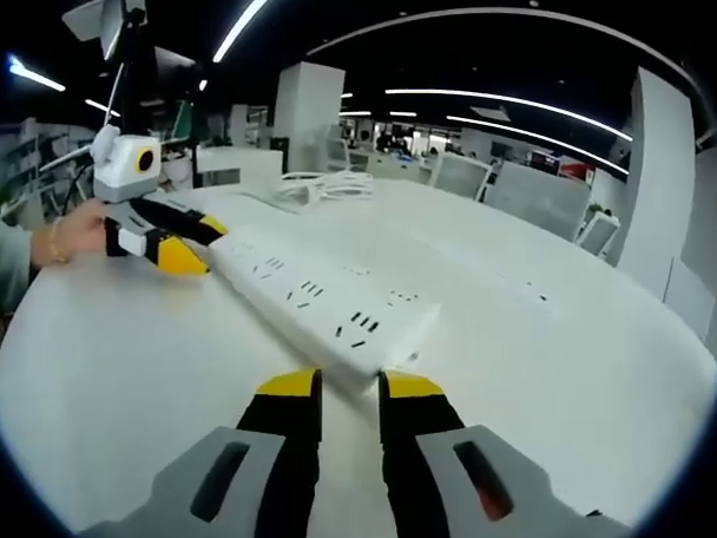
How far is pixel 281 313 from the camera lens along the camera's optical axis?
0.16 m

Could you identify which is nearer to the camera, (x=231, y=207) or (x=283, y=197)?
(x=231, y=207)

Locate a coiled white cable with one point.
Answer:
[320, 188]

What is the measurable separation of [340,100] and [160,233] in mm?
5154

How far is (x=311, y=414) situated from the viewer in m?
0.07

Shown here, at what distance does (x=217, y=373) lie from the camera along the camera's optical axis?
121mm

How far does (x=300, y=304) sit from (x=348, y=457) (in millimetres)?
99

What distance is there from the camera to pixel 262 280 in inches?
7.06

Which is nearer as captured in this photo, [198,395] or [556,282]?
[198,395]

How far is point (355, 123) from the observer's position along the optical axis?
4792 mm

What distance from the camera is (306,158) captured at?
426.0cm

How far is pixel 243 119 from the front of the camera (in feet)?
14.21

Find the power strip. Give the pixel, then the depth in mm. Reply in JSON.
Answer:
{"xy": [317, 300], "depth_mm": 165}

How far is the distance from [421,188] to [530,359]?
83.4cm

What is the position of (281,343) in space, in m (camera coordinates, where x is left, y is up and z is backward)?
(0.051, -0.050, -0.154)

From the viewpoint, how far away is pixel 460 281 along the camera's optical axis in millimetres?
269

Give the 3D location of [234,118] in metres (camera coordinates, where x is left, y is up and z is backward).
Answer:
(2.680, 3.266, -4.224)

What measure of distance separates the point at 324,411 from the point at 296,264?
12.1 centimetres

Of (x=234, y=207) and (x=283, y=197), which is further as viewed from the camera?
(x=283, y=197)
